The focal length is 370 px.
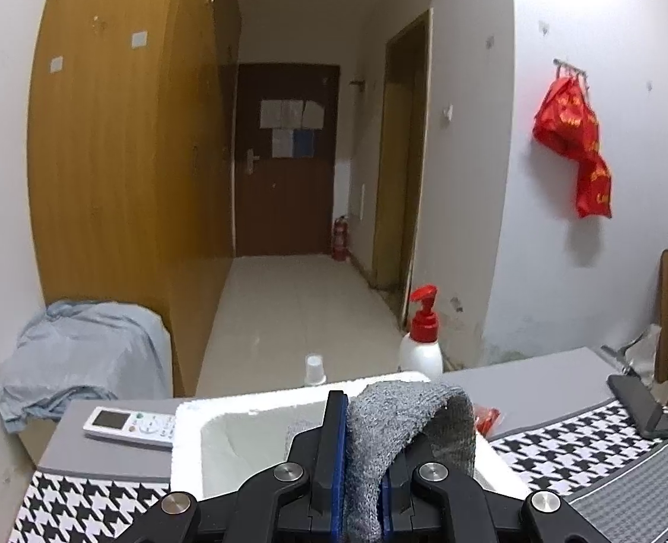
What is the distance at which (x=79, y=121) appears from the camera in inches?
39.98

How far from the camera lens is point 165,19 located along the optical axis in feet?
3.17

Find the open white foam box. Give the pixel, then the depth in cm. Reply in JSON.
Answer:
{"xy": [214, 427], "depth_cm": 20.6}

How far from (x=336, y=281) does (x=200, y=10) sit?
2.41 meters

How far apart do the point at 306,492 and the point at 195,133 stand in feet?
6.43

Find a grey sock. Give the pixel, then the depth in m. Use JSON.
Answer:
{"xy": [404, 427], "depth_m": 0.090}

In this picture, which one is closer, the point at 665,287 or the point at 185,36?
the point at 185,36

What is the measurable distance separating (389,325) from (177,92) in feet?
6.18

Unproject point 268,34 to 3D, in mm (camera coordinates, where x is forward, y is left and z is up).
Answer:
(3184, 708, 2466)

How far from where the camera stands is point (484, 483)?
0.16 metres

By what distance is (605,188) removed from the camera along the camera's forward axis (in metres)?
1.23

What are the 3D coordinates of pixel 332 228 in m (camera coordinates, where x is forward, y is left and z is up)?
(3.936, 0.015, 0.464)

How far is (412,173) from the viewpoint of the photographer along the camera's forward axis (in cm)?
230.1

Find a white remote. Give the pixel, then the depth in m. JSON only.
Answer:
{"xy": [130, 424], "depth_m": 0.375}

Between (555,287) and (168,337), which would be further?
(555,287)

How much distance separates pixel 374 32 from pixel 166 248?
2.72m

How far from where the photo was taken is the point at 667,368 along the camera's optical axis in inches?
57.35

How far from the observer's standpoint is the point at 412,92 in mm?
2369

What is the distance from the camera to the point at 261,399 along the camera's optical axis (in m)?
0.23

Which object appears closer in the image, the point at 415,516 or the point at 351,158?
the point at 415,516
